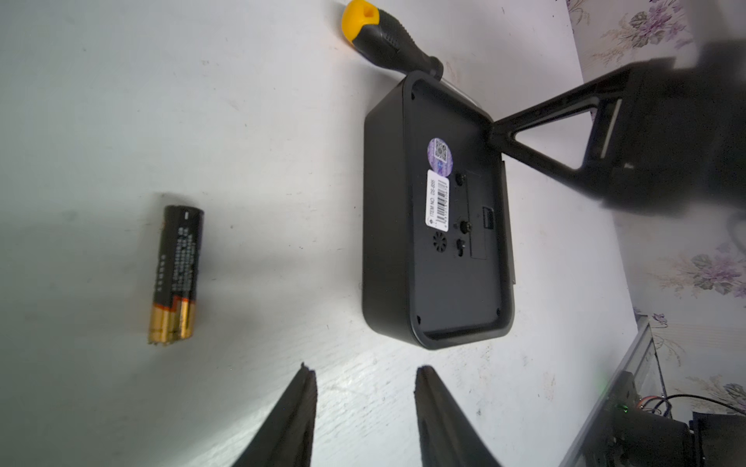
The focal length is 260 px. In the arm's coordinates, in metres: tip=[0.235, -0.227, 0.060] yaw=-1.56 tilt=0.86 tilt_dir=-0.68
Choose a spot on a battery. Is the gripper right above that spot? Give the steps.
Battery: at (175, 275)
Spot straight below the gripper: (309, 346)
Offset right in the picture ≈ -0.061 m
Offset up in the picture ≈ 0.035 m
Picture right, in the arm's axes = (cos(yaw), sin(yaw)) = (cos(-1.56), sin(-1.56)) = (0.011, -1.000)
Picture up, in the arm's axes = (-sin(yaw), cos(yaw)) = (1.000, 0.011)
Move = offset right * picture right + offset up * picture up = -0.061 * (0.011, -1.000) + 0.035 * (1.000, 0.011) = (0.034, 0.061) m
Goal = tip + move = (0.235, -0.227) + (0.034, 0.061) = (0.269, -0.166) m
Distance to move = sqrt(0.034^2 + 0.061^2) = 0.070 m
Lined up (within 0.02 m)? 0.070 >= 0.02, so no
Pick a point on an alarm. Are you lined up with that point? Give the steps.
Alarm: at (436, 225)
Spot straight below the gripper: (309, 346)
Offset right in the picture ≈ 0.059 m
Offset up in the picture ≈ 0.060 m
Picture right, in the arm's axes = (cos(yaw), sin(yaw)) = (cos(-1.56), sin(-1.56)) = (0.011, -1.000)
Picture up, in the arm's axes = (-sin(yaw), cos(yaw)) = (1.000, 0.011)
Move = offset right * picture right + offset up * picture up = 0.059 * (0.011, -1.000) + 0.060 * (1.000, 0.011) = (0.061, -0.058) m
Goal = tip + move = (0.235, -0.227) + (0.061, -0.058) = (0.296, -0.285) m
Distance to move = sqrt(0.061^2 + (-0.058)^2) = 0.084 m
Lined up (within 0.02 m)? 0.084 >= 0.02, so no
